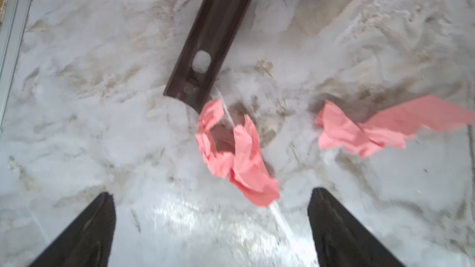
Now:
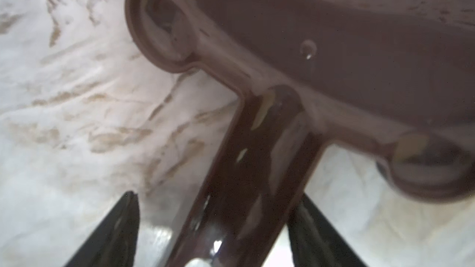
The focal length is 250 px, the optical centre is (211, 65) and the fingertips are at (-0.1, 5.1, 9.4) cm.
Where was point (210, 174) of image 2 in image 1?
[204, 0]
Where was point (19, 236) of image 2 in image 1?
[97, 46]
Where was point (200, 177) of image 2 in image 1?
[200, 5]
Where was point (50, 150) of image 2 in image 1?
out of view
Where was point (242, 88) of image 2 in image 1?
out of view
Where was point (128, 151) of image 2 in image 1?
out of view
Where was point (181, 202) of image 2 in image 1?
[189, 20]
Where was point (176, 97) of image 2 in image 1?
out of view
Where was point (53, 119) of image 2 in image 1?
out of view
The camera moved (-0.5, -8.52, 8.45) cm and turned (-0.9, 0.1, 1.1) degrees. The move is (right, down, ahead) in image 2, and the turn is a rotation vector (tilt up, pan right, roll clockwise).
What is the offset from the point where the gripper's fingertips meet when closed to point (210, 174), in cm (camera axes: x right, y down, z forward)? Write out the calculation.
In image 1: (204, 0)
Lens distortion: small, but non-square pixels can throw off triangulation
Estimated depth ≈ 8.7 cm
Right of the camera ≈ 0.0 cm
Down from the camera ≈ 3.5 cm
Offset = (right, down, depth) - fingertips = (0.0, 3.5, 8.7) - (-0.1, 5.1, 9.4) = (0.1, -1.6, -0.7) cm
Between the fingers? maybe
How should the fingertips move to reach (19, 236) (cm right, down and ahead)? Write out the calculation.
In image 1: (97, 46)
Lens distortion: small
Without the rotation = (97, 46) rotated by (0.9, -0.1, -1.1) degrees = (96, 44)
Parallax in y = 44 - 236 = -192 px
Pixels from centre = 44 - 65 = -21 px
Depth = (focal length * move down - pixels from centre * move ahead) / parallax = (250 * (-8.52) - (-21) * 8.45) / (-192) = (-2130 - (-177.45)) / (-192) = -1952.55 / (-192) = 10.2 cm
Right of the camera ≈ -7.8 cm
Down from the camera ≈ 6.5 cm
Offset = (right, down, depth) - fingertips = (-7.8, 6.5, 10.2) - (-0.1, 5.1, 9.4) = (-7.7, 1.4, 0.8) cm
Between the fingers? no
